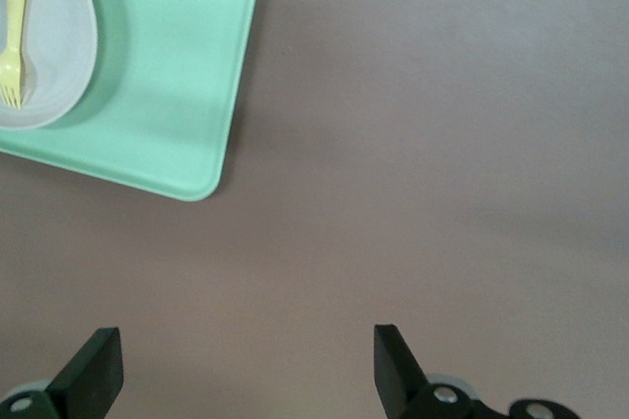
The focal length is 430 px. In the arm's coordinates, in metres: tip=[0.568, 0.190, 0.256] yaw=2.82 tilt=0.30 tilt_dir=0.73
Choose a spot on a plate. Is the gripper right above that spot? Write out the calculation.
Plate: pixel (62, 42)
Spot straight below the gripper: (303, 142)
Gap right in the image ≈ -0.219 m
Gap up in the image ≈ 0.089 m
Image right, in the arm's axes = (cos(yaw), sin(yaw)) = (cos(2.82), sin(2.82)) = (-0.949, 0.316)
Image up, in the arm's axes = (-sin(yaw), cos(yaw)) = (-0.316, -0.949)
Move = gap right × image right + gap up × image up = -0.219 × (-0.949, 0.316) + 0.089 × (-0.316, -0.949) = (0.180, -0.154) m
Target = tip + move = (0.568, 0.190) + (0.180, -0.154) = (0.748, 0.036) m
Distance to move = √(0.180² + (-0.154)²) = 0.237 m
Lined up (within 0.02 m)? 0.237 ≥ 0.02, so no
